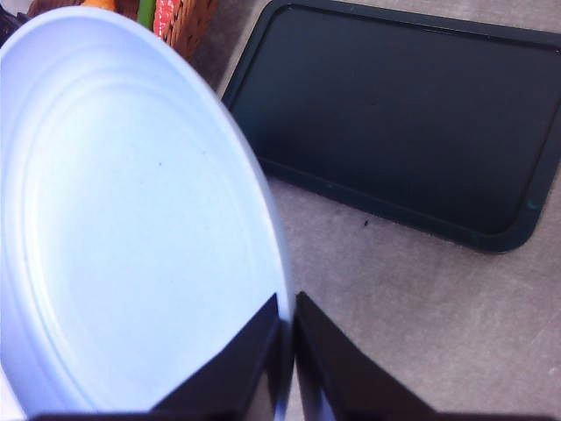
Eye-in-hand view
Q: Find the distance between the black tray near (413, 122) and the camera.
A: 302 mm
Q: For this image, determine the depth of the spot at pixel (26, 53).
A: 146 mm
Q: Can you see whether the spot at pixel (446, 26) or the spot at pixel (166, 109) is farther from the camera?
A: The spot at pixel (446, 26)
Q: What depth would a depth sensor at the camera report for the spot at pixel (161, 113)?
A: 135 mm
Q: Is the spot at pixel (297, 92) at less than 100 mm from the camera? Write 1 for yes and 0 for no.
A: 0
